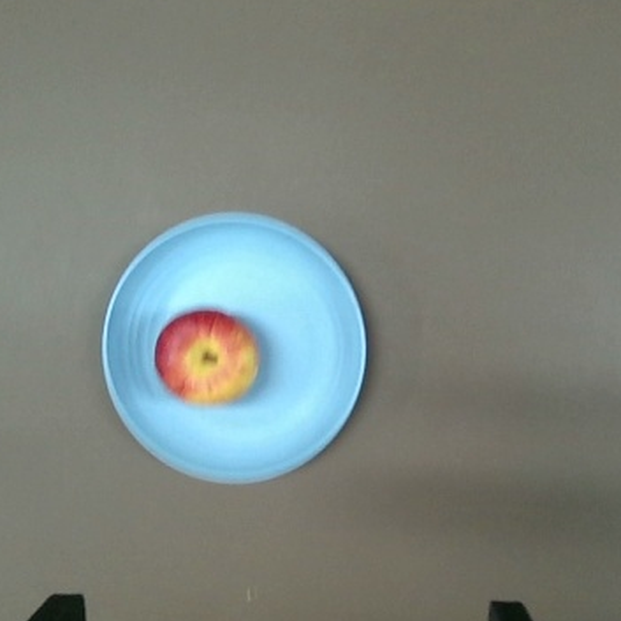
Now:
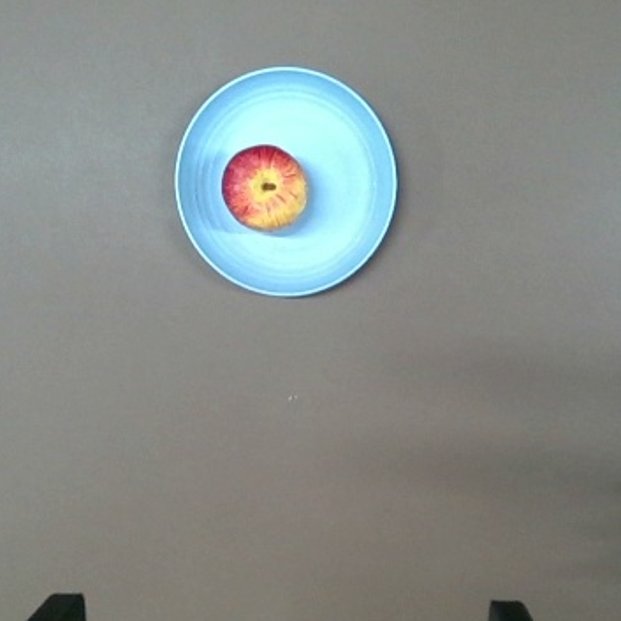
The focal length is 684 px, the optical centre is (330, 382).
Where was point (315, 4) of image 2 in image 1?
[266, 142]
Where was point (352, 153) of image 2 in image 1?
[313, 310]
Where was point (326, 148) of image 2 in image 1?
[282, 304]
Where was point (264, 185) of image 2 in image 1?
[204, 357]
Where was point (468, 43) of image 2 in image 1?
[445, 180]
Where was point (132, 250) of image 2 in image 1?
[57, 425]
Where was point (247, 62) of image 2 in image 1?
[188, 208]
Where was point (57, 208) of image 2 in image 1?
out of view
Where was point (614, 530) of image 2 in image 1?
out of view
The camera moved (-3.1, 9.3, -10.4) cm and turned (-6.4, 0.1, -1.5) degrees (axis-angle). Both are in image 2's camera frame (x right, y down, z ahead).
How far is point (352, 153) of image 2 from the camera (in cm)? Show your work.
In image 1: (313, 310)
Lens distortion: small
Corrected for the turn = (313, 310) rotated by (6.4, -0.1, 1.5) degrees = (314, 231)
Parallax in y = 231 - 153 = 78 px
Pixels from centre = 231 - 382 = -151 px
Depth = (focal length * move down - pixels from centre * move ahead) / parallax = (684 * 9.3 - (-151) * (-10.4)) / 78 = (6361.2 - 1570.4) / 78 = 4790.8 / 78 = 61.4 cm
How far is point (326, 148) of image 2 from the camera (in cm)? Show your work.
In image 1: (282, 304)
Lens distortion: small
Corrected for the turn = (282, 304) rotated by (6.4, -0.1, 1.5) degrees = (283, 224)
Parallax in y = 224 - 148 = 76 px
Pixels from centre = 224 - 382 = -158 px
Depth = (focal length * move down - pixels from centre * move ahead) / parallax = (684 * 9.3 - (-158) * (-10.4)) / 76 = (6361.2 - 1643.2) / 76 = 4718 / 76 = 62.1 cm
